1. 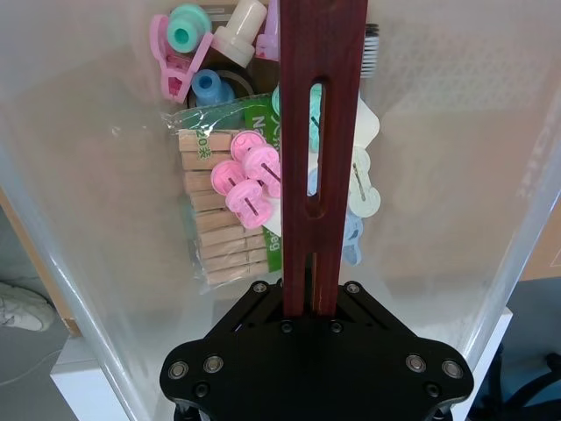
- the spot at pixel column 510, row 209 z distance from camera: 34.5 cm
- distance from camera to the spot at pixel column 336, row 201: 10.7 cm
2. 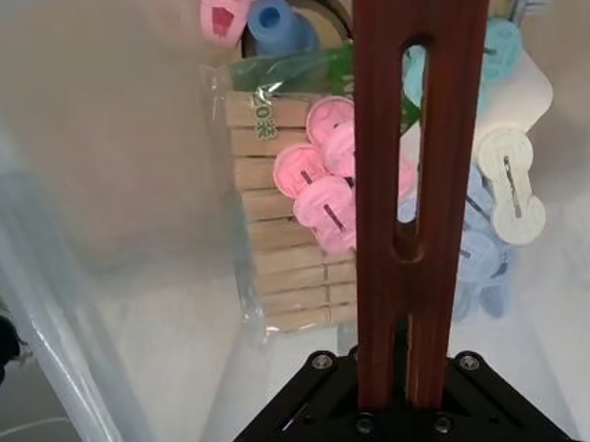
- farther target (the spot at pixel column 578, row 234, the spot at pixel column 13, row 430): the spot at pixel column 13, row 430
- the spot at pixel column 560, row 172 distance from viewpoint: 39.3 cm
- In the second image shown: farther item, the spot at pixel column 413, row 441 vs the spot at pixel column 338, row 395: the spot at pixel column 338, row 395
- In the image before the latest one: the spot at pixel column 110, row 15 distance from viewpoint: 21.1 cm
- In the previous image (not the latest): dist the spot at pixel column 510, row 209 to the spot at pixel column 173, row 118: 33.2 cm
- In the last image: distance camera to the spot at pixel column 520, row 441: 11.2 cm
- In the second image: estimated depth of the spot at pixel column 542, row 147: 38.9 cm
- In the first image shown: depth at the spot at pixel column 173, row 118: 22.3 cm
